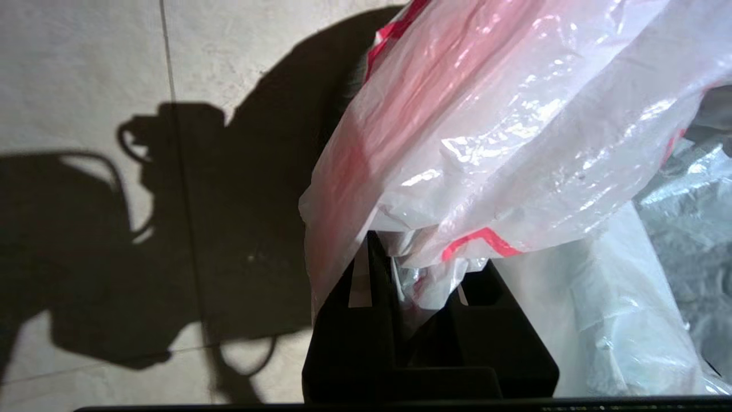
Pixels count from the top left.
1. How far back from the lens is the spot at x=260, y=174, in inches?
I'd estimate 15.1 inches.
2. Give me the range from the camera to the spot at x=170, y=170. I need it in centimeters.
Roughly 35.0 centimeters from the viewpoint.
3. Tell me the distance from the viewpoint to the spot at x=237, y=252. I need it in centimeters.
I'd estimate 38.7 centimeters.
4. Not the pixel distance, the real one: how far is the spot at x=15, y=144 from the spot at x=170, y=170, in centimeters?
Roughly 11.9 centimeters.
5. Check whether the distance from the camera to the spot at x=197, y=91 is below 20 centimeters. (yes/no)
No.
